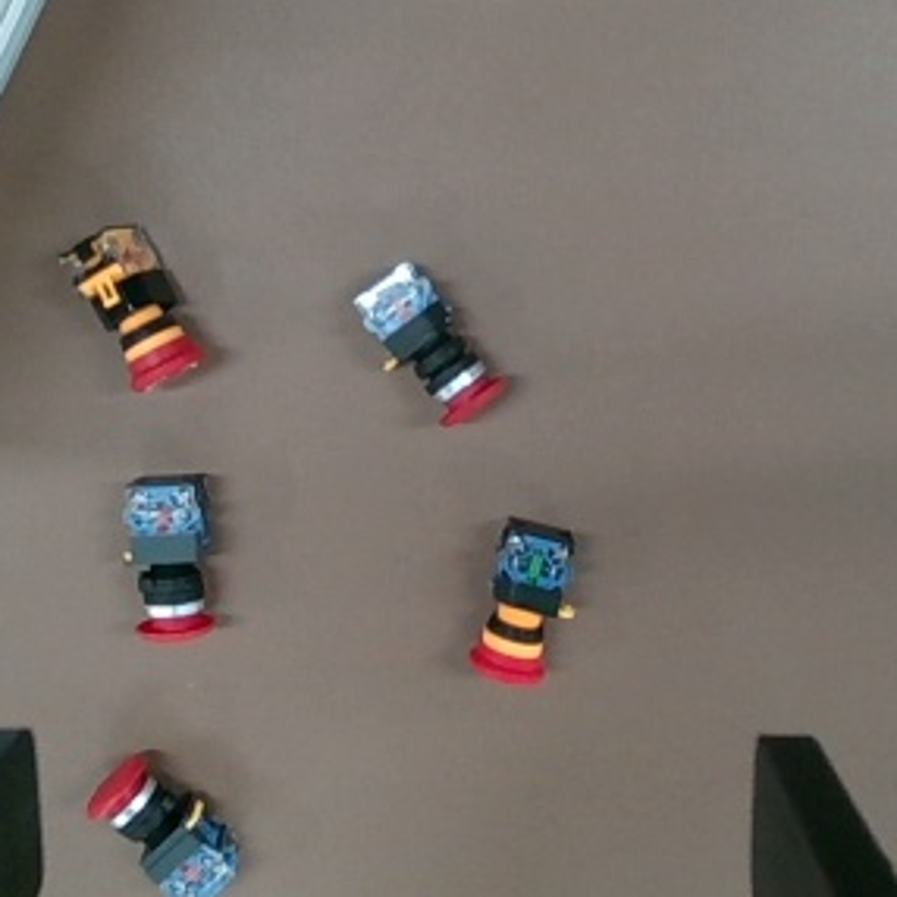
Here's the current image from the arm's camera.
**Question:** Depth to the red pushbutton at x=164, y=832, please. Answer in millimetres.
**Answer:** It's 604 mm away.

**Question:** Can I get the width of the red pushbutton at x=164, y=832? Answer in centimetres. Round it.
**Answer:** Looks like 4 cm.

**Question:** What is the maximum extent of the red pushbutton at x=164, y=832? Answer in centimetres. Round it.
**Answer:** I make the red pushbutton at x=164, y=832 about 8 cm.

